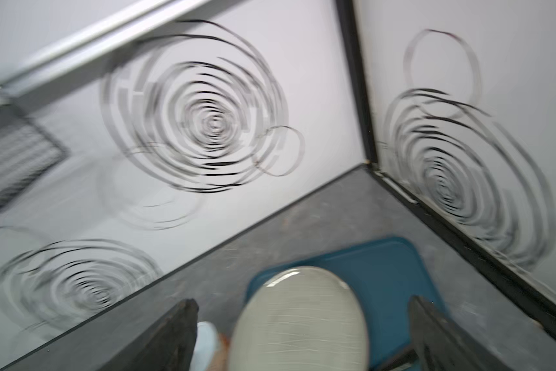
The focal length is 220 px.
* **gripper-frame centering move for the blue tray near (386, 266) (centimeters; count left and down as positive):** -13.2, 18.0
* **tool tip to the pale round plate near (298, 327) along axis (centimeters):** 14.2
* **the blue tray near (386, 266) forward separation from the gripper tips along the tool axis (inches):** 7.8
